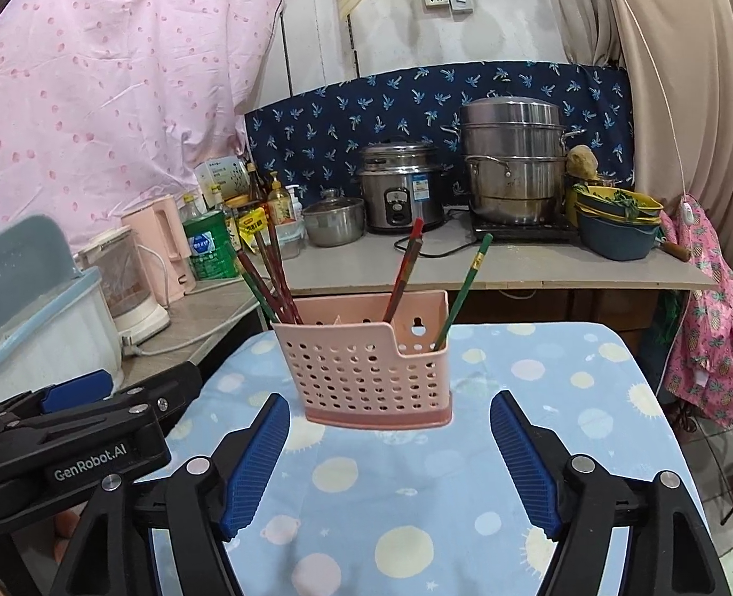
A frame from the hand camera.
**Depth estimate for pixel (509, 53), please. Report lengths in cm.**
The depth is 88.3cm.

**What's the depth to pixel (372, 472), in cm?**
I'd say 31.4cm.

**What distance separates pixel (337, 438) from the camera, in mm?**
About 367mm.

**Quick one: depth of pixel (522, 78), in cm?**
83.3cm.

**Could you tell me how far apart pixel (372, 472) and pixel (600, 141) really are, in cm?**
I get 113.4cm.

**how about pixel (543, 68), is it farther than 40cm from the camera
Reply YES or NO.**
YES

